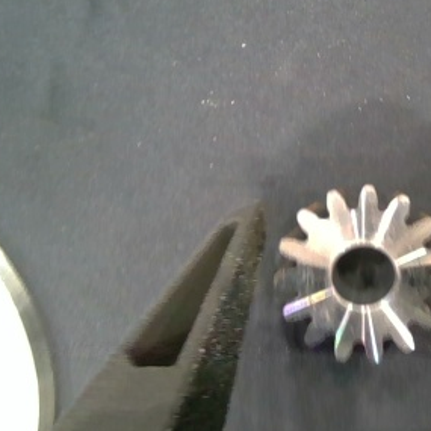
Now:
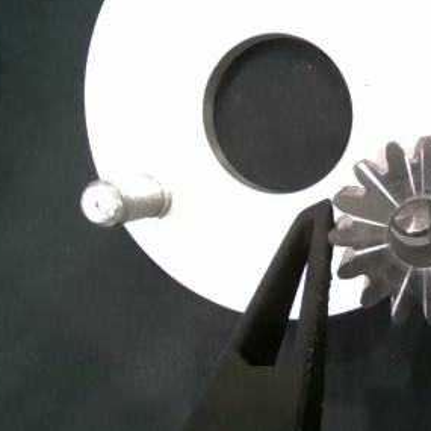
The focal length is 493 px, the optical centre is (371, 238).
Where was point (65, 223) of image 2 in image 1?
out of view
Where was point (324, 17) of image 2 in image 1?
out of view
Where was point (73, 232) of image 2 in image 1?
out of view
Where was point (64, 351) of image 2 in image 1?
out of view
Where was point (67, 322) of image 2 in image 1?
out of view
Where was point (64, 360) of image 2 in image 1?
out of view
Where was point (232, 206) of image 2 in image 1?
out of view
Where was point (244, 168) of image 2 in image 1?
out of view
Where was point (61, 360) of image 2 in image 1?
out of view
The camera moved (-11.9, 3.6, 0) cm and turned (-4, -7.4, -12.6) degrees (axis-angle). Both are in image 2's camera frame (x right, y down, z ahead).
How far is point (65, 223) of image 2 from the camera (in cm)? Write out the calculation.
In image 1: out of view, so can't triangulate
Estimated depth ≈ 18.7 cm
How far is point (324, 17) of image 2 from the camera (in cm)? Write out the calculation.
In image 1: out of view, so can't triangulate
Estimated depth ≈ 15.1 cm
